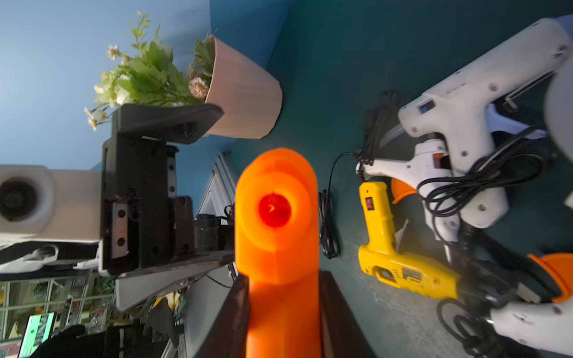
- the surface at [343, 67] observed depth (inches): 16
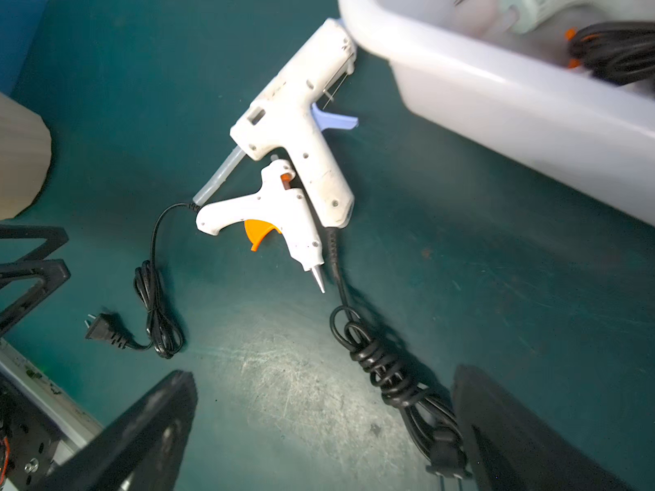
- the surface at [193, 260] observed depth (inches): 12
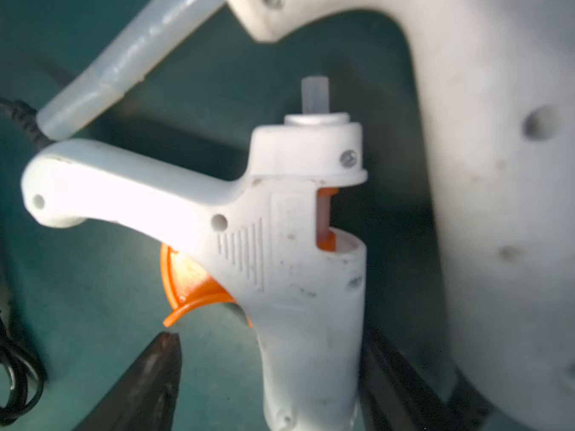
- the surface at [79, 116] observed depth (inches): 3
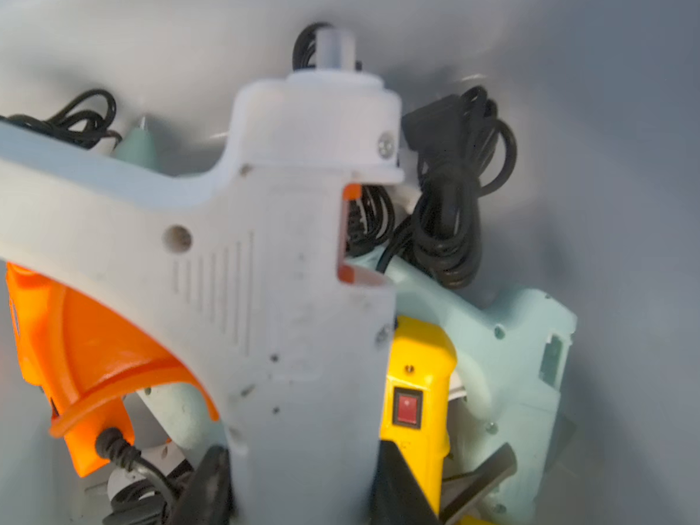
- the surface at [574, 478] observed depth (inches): 9
